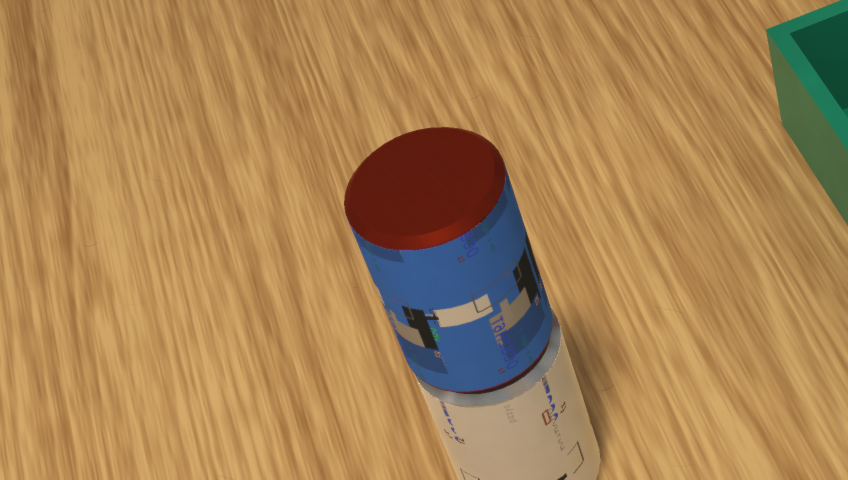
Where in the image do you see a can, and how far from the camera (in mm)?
[450, 258], 837 mm

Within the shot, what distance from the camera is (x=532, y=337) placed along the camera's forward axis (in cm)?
89.6

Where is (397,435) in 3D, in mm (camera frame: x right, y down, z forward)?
(-14, 106, 1045)

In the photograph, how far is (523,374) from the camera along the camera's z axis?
0.91m

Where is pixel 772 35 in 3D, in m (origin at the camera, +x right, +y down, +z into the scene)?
(0.193, -0.113, 1.070)

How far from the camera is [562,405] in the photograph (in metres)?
0.93

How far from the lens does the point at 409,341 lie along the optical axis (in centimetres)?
89.1

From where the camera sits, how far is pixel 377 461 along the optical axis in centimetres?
103.6

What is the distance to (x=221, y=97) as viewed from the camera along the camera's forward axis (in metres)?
1.27

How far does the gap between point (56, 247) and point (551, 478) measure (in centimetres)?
41.1

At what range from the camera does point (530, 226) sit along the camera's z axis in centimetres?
112.4

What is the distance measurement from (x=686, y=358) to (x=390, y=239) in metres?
0.26

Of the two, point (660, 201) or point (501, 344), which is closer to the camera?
point (501, 344)

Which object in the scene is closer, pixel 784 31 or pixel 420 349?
pixel 420 349

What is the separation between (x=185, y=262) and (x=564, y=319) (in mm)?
250

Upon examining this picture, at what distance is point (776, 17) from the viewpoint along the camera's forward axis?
1190 mm

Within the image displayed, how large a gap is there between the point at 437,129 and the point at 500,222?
5.7cm

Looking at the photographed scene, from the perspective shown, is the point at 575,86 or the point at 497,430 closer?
the point at 497,430
